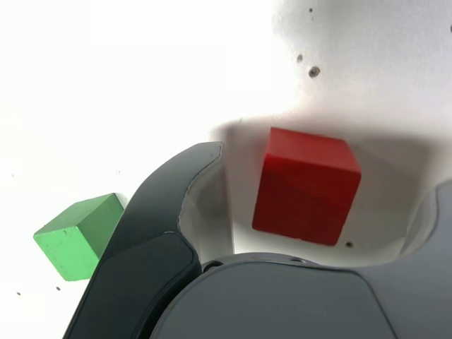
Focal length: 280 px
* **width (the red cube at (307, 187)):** 0.039 metres.
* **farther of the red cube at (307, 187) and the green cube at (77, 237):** The green cube.
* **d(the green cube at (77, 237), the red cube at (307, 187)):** 0.137 metres.
